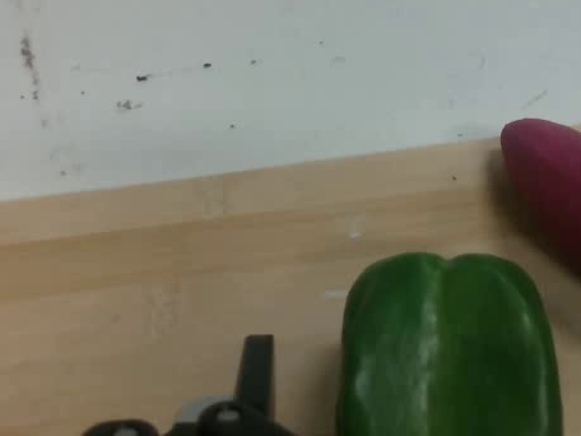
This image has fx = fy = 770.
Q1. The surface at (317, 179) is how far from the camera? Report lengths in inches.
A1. 11.9 inches

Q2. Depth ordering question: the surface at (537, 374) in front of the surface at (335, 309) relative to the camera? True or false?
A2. True

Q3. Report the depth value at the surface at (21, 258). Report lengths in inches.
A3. 12.0 inches

